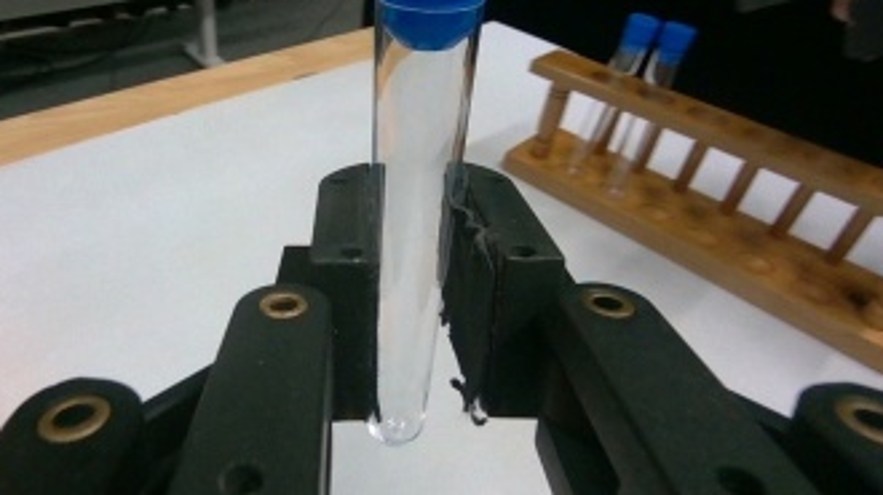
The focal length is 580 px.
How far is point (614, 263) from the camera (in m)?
0.348
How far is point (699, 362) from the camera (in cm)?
6.2
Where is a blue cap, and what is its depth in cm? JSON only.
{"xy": [675, 36], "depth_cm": 32.3}
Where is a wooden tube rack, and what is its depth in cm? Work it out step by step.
Pixel: (838, 301)
Edges: (697, 270), (753, 123)
Size in the image = √((753 − 697)² + (270 − 123)²) = 157 px
Actual size ≈ 8.9 cm
Depth = focal length × actual size ÷ size in the image = 580 × 8.9 ÷ 157 = 32.9 cm
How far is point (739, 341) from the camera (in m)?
0.306
